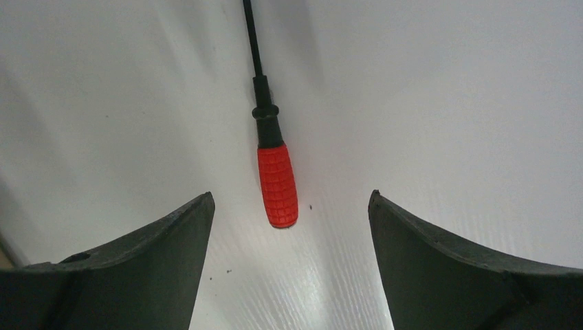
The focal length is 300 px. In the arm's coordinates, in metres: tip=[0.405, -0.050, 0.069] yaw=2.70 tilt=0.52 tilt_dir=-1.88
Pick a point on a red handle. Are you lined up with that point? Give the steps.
Red handle: pixel (278, 186)
Going straight down, the gripper lands at: (295, 166)
Gap right in the picture ≈ -0.010 m
Gap up in the picture ≈ -0.009 m
Picture right, in the arm's axes = (cos(yaw), sin(yaw)) = (cos(2.70), sin(2.70)) = (-0.904, 0.427)
Picture up, in the arm's axes = (-sin(yaw), cos(yaw)) = (-0.427, -0.904)
Move = gap right * picture right + gap up * picture up = -0.010 * (-0.904, 0.427) + (-0.009) * (-0.427, -0.904) = (0.013, 0.004) m
New position = tip + move = (0.405, -0.050) + (0.013, 0.004) = (0.418, -0.046) m
Distance to move = sqrt(0.013^2 + 0.004^2) = 0.014 m
Lined up (within 0.02 m)? 0.014 < 0.02, so yes
